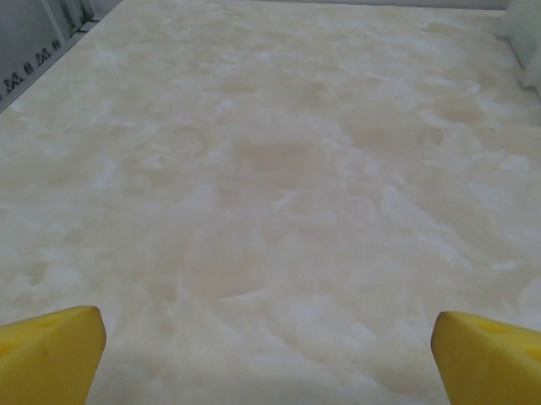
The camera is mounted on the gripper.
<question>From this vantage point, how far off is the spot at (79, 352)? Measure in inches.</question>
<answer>3</answer>
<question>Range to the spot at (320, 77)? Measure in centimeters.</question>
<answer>28</answer>
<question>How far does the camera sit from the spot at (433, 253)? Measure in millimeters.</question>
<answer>172</answer>
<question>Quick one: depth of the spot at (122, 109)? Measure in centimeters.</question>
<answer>26</answer>
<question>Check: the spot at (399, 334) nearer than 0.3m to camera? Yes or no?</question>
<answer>yes</answer>
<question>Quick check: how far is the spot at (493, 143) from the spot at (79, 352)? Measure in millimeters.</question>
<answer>261</answer>
